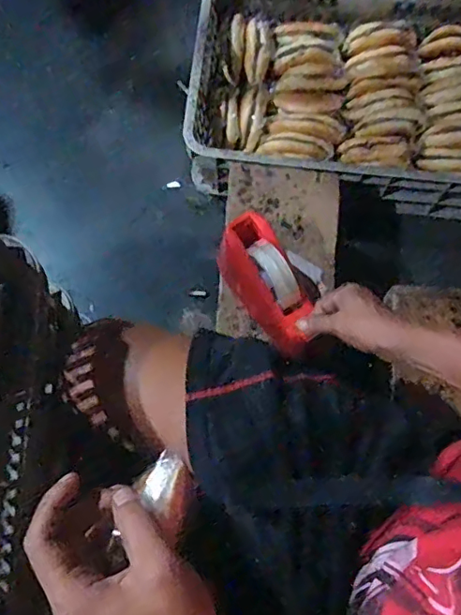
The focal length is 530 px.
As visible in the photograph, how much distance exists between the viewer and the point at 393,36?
100.4cm

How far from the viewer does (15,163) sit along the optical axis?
1.118 metres

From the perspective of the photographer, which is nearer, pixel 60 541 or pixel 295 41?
pixel 60 541

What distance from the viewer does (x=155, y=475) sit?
13.12 inches

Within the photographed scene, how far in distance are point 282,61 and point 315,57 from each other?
0.204 feet

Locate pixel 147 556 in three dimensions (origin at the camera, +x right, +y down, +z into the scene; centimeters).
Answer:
(-4.7, 14.1, 29.2)

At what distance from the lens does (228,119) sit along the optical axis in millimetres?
997

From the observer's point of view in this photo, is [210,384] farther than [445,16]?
No

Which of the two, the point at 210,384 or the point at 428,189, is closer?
the point at 210,384

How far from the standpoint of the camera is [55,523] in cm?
29.6

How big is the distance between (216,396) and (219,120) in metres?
0.652

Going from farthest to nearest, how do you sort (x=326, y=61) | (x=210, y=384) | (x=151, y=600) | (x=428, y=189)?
(x=326, y=61) → (x=428, y=189) → (x=210, y=384) → (x=151, y=600)

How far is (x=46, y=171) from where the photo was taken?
112.7 cm

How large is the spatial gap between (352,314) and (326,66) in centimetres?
65.0

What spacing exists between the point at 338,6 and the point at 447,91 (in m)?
0.277

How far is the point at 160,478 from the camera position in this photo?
0.332 meters

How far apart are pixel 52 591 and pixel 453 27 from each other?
1128 millimetres

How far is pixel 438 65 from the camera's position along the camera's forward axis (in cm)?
102.2

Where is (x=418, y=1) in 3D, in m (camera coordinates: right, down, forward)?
(0.358, -0.580, 1.030)

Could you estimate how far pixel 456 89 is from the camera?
3.236ft

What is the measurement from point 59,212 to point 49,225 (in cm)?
3.5

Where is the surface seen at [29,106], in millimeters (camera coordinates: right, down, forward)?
(-415, -414, 1128)

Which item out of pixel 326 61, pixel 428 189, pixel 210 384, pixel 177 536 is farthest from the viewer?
pixel 326 61
